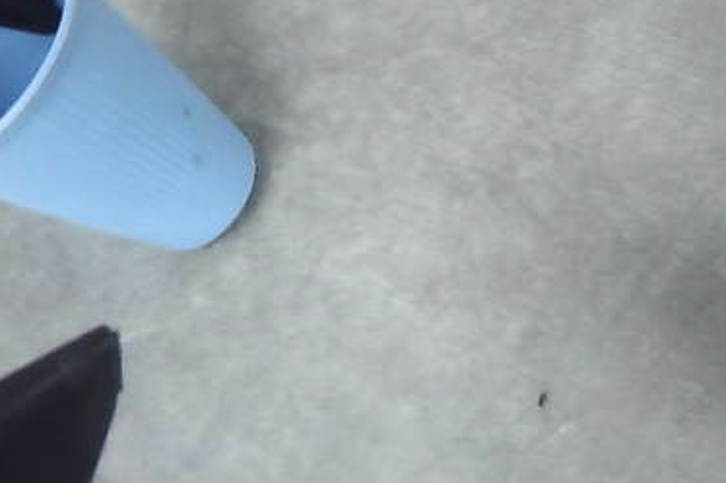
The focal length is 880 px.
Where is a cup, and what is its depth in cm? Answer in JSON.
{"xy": [72, 125], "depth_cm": 24.7}
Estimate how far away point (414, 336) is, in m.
0.316
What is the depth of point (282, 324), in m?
0.334
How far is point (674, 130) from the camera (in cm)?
31.3
